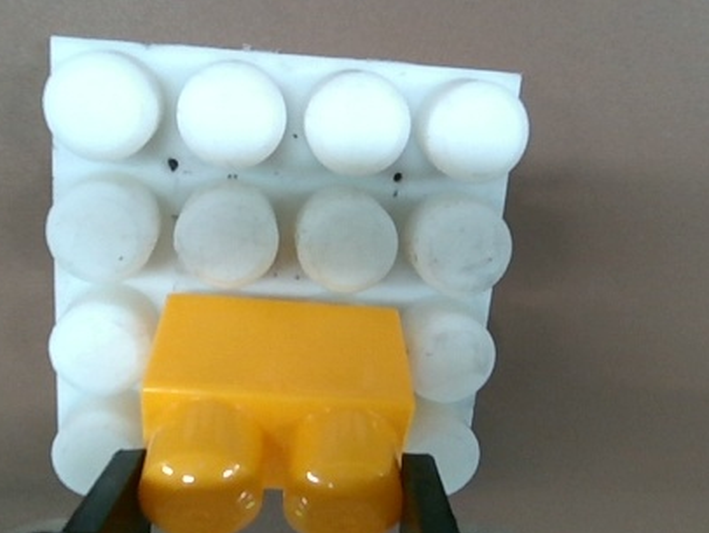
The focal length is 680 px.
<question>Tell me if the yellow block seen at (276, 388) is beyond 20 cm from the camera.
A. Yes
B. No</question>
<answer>B.</answer>
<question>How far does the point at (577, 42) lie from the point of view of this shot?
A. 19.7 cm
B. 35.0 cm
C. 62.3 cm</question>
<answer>A.</answer>
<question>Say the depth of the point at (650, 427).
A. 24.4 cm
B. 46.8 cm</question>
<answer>A.</answer>
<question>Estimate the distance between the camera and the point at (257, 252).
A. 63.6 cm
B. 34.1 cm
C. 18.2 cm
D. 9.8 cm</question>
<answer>C.</answer>
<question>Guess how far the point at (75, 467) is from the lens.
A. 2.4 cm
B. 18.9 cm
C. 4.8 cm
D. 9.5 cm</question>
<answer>B.</answer>
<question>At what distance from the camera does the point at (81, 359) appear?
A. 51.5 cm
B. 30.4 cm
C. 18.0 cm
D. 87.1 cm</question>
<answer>C.</answer>
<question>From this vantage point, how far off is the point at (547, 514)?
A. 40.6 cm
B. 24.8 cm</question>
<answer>B.</answer>
